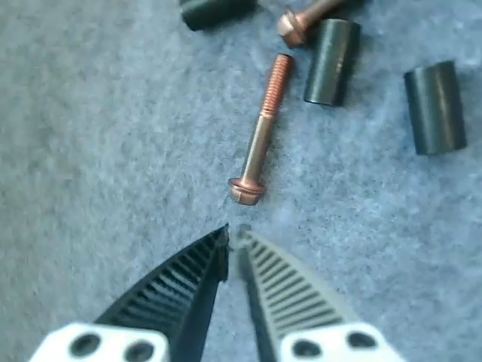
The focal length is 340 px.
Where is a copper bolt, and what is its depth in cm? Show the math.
Position in the image: (260, 143)
Endpoints: (240, 203), (292, 63)
Apparent size = √((292 - 240)² + (203 - 63)²) = 149 px
Actual size ≈ 7.3 cm
Depth = focal length × actual size / apparent size = 340 × 7.3 / 149 = 16.7 cm
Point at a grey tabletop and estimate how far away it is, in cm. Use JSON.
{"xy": [90, 112], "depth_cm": 22.3}
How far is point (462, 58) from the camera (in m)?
0.134
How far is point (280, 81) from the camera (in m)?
0.161
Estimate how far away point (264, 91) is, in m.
0.169
